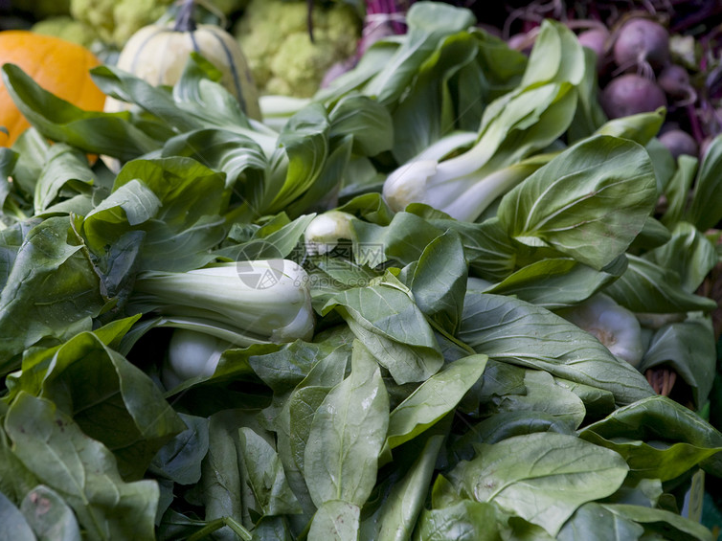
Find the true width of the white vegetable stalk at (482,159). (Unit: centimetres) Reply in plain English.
The breadth of the white vegetable stalk at (482,159) is about 5.5 cm.
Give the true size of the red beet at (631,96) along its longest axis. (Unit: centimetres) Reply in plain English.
The estimate for the length of the red beet at (631,96) is 6.5 cm.
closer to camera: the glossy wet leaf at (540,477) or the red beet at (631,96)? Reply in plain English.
Looking at the glossy wet leaf at (540,477) and the red beet at (631,96), the camera sits closer to the glossy wet leaf.
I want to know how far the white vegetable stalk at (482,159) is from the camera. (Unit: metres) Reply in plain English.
The white vegetable stalk at (482,159) appears at a camera distance of 0.715 m.
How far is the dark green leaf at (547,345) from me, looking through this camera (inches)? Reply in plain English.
The camera sees the dark green leaf at (547,345) at a depth of 22.4 in.
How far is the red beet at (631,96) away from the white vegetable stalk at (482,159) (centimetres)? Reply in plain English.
The 3D distance between the red beet at (631,96) and the white vegetable stalk at (482,159) comes to 26.1 cm.
